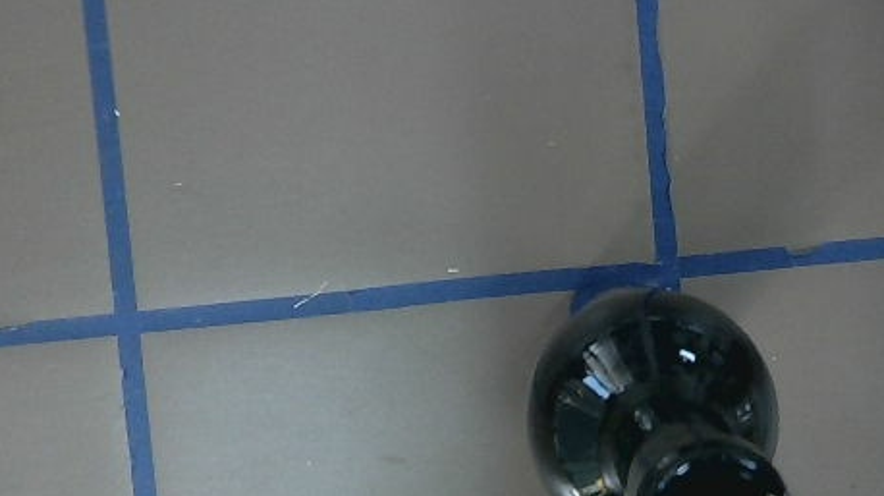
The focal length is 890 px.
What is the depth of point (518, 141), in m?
0.398
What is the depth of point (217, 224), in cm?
39.6
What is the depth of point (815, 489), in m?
0.409
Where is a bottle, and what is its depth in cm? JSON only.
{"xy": [651, 398], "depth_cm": 22.0}
